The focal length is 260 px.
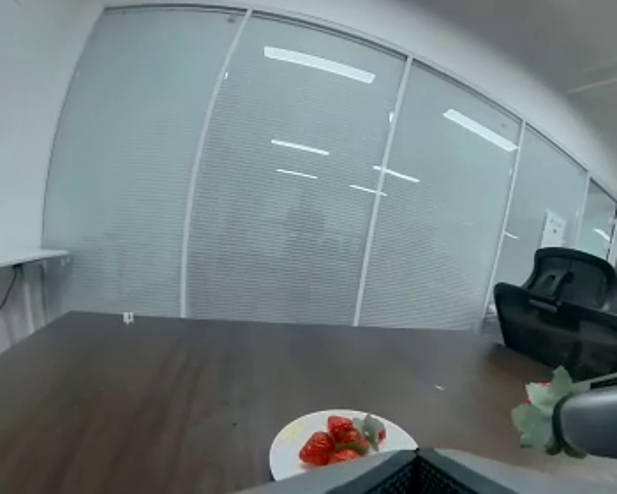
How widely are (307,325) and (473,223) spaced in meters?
1.635

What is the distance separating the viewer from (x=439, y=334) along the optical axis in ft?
2.302

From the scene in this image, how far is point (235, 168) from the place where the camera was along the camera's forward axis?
1658 mm

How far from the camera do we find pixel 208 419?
284 millimetres

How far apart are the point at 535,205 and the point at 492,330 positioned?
1.181 m

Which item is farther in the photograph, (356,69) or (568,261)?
(356,69)

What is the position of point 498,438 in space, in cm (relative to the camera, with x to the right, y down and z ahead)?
(23.5, 25.2, 22.8)

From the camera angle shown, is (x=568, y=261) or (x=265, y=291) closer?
(x=568, y=261)

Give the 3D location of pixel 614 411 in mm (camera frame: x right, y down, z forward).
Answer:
(105, 55, 39)

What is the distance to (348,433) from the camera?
0.220m

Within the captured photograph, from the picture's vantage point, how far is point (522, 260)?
5.744 ft

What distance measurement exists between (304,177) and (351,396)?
1468mm

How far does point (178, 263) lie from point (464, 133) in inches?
81.14

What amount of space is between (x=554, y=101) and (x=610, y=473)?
3.017 m

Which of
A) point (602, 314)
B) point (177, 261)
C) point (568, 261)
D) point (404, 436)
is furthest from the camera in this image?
point (177, 261)

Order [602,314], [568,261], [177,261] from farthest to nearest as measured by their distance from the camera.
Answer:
1. [177,261]
2. [568,261]
3. [602,314]

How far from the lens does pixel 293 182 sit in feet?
5.496

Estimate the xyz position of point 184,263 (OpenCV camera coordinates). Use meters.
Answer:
(-0.739, 0.077, 1.656)

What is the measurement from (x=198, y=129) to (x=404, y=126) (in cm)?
125.3

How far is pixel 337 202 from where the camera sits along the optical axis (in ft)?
5.534

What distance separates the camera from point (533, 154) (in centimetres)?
172.9

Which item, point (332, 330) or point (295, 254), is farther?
point (295, 254)

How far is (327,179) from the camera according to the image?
1678 millimetres
